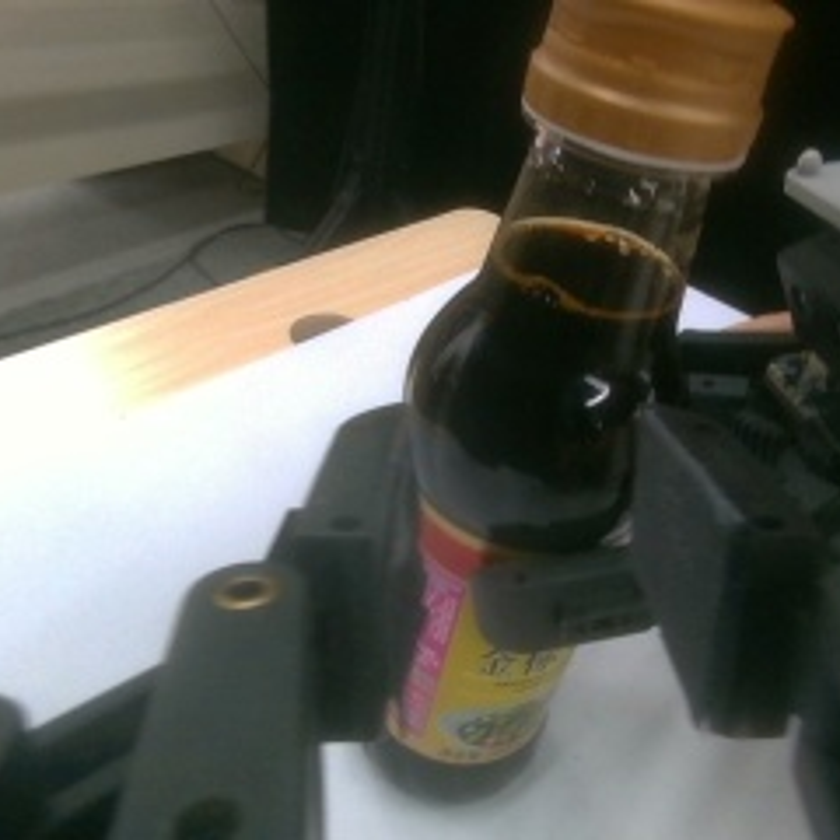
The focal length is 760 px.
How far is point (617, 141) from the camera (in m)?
0.12
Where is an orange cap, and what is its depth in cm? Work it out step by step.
Position in the image: (649, 68)
Edges: (526, 84), (764, 84)
Size in the image = 764 - 526 = 238 px
True size ≈ 3.9 cm
Depth = focal length · true size / size in the image = 760 · 3.9 / 238 = 12.5 cm
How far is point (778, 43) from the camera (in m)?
0.12
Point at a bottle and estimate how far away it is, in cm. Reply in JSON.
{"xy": [540, 355], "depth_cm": 15.0}
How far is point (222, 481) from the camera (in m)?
0.35
